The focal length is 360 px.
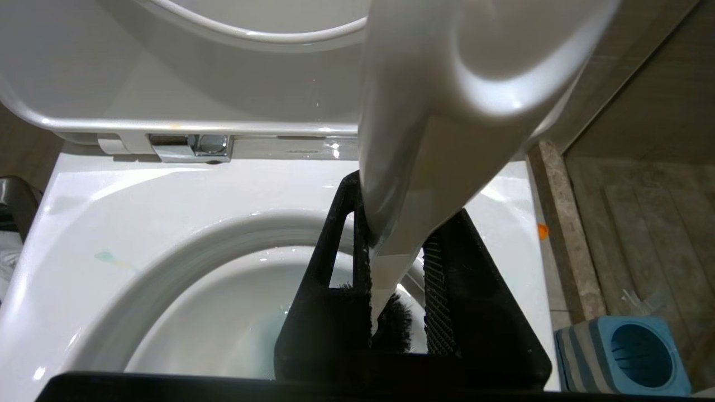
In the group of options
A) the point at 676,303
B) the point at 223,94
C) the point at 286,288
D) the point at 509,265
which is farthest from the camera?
the point at 676,303

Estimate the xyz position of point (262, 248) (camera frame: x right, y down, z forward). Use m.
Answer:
(-0.085, 0.039, 0.313)

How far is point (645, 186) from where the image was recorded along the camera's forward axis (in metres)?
0.789

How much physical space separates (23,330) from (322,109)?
9.74 inches

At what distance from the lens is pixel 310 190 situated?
294 mm

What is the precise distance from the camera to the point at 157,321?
0.972 ft

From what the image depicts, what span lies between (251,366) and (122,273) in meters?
0.165

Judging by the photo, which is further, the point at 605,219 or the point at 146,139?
the point at 605,219

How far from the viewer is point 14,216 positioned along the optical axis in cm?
40.6

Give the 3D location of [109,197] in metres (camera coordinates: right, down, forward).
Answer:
(-0.198, -0.004, 0.281)

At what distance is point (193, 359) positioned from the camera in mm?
328

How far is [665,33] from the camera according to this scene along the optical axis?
0.527 meters

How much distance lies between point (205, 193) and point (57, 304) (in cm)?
12.2

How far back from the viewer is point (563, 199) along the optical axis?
722 millimetres

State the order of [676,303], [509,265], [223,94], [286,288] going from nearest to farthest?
[223,94] → [509,265] → [286,288] → [676,303]

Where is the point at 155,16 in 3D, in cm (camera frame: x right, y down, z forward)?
(-11.7, -10.6, 20.2)

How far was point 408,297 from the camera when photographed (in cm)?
31.1

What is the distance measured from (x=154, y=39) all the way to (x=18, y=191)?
34.9 centimetres

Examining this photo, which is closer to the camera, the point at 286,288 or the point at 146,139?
the point at 146,139

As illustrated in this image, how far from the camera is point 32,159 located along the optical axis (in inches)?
22.97

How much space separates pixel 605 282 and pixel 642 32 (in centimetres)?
41.8

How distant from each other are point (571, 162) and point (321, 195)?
2.261 feet
